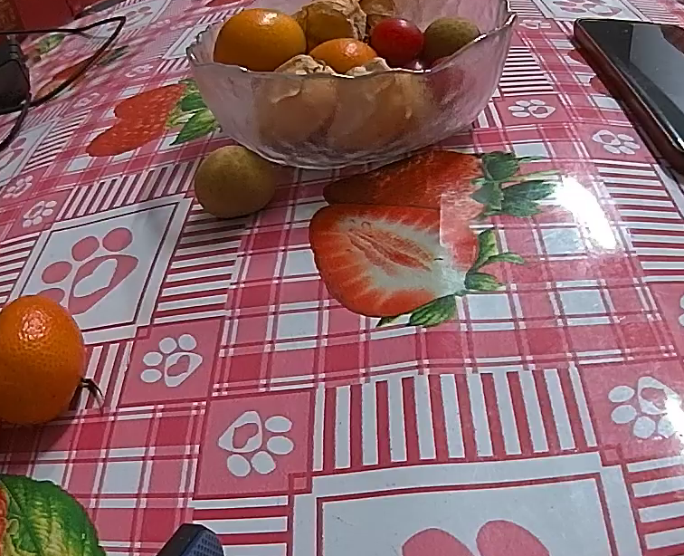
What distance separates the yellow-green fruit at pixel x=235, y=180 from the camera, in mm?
183
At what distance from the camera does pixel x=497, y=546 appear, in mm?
101
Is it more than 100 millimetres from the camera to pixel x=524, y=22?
yes
